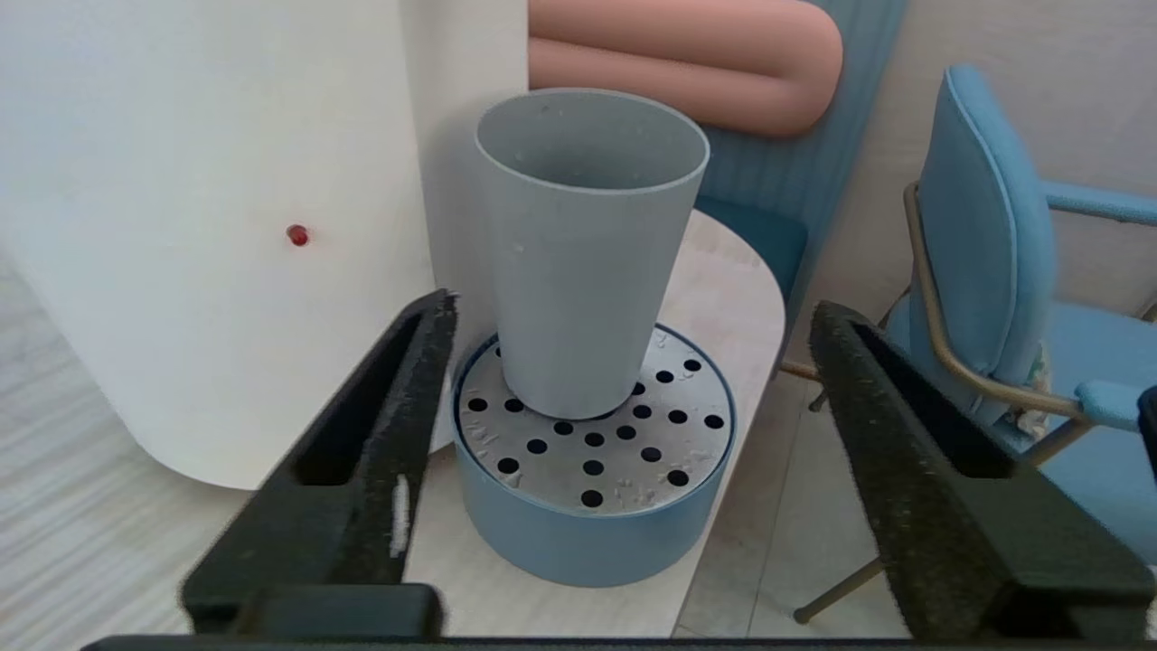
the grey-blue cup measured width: 70mm
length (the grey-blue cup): 127mm
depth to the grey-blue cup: 240mm
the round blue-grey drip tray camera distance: 227mm
